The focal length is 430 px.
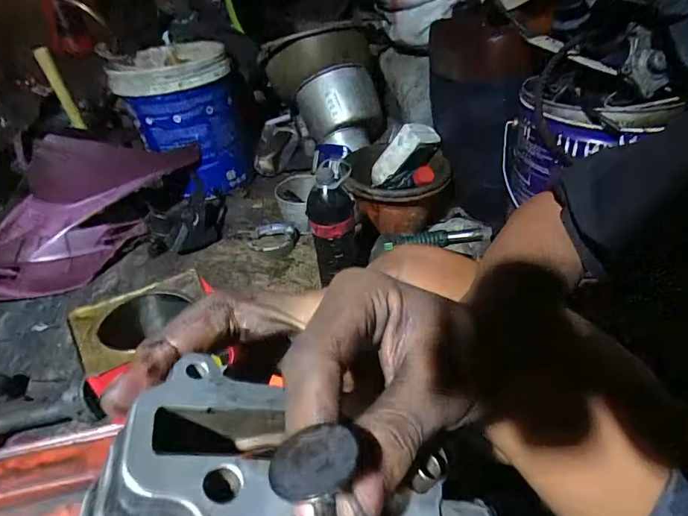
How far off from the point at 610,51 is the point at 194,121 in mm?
948

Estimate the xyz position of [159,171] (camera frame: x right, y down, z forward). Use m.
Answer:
(-0.471, -0.222, 1.154)

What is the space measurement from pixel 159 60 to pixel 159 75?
0.19 metres

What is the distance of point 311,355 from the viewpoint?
137 mm

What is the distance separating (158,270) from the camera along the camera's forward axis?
1056mm

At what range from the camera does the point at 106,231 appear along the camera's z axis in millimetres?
1070

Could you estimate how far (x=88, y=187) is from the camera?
3.579 feet

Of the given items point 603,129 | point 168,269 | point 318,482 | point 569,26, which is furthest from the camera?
point 168,269

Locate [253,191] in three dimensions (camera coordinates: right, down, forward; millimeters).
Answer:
(-264, -198, 1309)

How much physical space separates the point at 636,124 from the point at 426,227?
51.2cm

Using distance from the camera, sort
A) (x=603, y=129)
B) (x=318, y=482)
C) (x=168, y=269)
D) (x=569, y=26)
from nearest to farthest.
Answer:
(x=318, y=482)
(x=603, y=129)
(x=569, y=26)
(x=168, y=269)

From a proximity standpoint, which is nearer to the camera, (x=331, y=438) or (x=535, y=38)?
(x=331, y=438)

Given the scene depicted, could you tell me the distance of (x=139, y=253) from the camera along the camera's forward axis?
1.05 metres

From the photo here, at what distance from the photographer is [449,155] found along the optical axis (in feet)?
3.33

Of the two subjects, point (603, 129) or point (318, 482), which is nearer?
point (318, 482)

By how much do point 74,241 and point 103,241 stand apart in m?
0.06

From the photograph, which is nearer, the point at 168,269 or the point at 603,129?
the point at 603,129

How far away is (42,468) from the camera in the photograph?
0.23m

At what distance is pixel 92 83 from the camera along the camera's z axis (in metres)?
1.34

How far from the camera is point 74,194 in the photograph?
108.4 centimetres

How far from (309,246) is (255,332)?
0.89 m

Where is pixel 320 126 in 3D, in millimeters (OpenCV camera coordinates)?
(-59, -344, 1136)

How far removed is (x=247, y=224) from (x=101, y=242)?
340mm
